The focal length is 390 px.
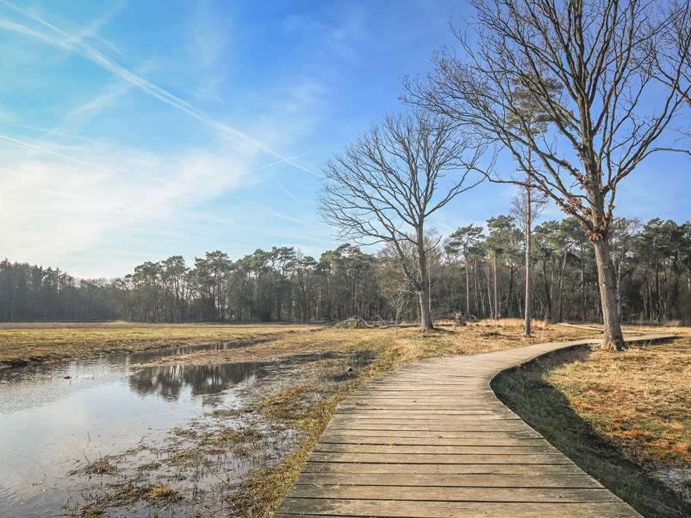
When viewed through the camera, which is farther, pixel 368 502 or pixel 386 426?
pixel 386 426

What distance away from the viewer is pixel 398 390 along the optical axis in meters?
6.47

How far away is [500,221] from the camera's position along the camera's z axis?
4569 cm

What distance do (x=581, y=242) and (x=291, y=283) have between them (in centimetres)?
4296

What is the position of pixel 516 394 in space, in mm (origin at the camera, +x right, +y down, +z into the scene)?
(3174, 2537, 7423)

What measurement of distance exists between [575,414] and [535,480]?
4.57 metres

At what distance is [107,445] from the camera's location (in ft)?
20.3

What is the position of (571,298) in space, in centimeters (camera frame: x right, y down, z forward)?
(2924, 521, 5180)

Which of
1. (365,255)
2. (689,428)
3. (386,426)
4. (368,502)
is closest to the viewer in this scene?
(368,502)

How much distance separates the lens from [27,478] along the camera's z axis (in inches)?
195

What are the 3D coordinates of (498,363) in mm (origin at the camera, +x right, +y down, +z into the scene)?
(3657, 2505, 9501)

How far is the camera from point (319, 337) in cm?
2824

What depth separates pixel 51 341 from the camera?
21.9 m

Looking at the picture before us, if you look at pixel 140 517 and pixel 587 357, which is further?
pixel 587 357

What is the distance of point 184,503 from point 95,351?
19.3 metres

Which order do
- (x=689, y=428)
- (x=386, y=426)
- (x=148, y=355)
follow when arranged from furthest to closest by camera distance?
1. (x=148, y=355)
2. (x=689, y=428)
3. (x=386, y=426)

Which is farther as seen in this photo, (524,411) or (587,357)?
(587,357)

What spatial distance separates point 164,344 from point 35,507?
21532 millimetres

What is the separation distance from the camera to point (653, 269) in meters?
42.6

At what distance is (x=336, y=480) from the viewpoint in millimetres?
2931

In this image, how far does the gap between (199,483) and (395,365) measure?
8231 mm

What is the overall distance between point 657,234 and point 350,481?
4703 cm

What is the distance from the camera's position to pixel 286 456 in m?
5.32
